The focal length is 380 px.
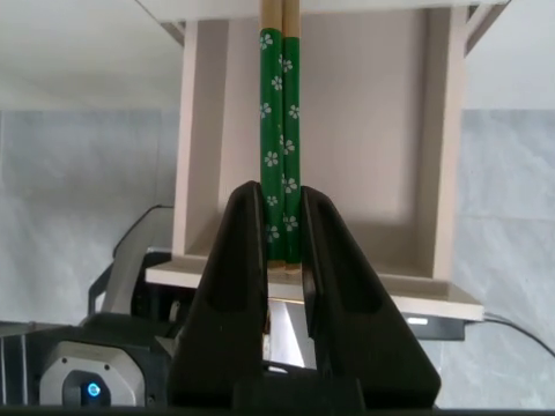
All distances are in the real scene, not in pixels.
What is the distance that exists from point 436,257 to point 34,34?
0.587 meters

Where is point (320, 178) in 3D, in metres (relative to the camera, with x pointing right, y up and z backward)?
(0.069, 0.047, -0.615)

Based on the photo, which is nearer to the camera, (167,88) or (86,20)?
(86,20)

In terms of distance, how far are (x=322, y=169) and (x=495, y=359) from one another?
69.4 centimetres

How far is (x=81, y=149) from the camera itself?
1100 mm

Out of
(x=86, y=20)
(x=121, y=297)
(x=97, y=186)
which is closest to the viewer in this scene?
(x=86, y=20)

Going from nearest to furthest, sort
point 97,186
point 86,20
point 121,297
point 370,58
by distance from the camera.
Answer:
point 86,20
point 370,58
point 121,297
point 97,186

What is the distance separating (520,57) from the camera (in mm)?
546

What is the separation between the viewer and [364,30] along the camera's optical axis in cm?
59.5

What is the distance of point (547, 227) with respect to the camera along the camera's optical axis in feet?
2.954

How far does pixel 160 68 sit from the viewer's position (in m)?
0.613

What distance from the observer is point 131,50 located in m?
0.534

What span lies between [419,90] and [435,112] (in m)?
0.096

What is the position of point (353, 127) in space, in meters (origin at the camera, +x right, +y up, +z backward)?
(0.119, 0.127, -0.606)

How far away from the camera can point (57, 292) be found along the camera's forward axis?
3.707 feet

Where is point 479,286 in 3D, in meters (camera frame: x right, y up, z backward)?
(0.479, -0.186, -0.929)

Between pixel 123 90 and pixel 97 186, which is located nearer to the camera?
pixel 123 90

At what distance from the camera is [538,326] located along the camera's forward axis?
2.997 ft

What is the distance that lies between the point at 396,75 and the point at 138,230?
1.912 ft

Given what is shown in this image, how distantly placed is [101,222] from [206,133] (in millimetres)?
693

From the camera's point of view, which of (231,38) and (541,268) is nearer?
(231,38)

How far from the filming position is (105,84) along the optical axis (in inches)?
28.16

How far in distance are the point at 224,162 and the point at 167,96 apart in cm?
25.7
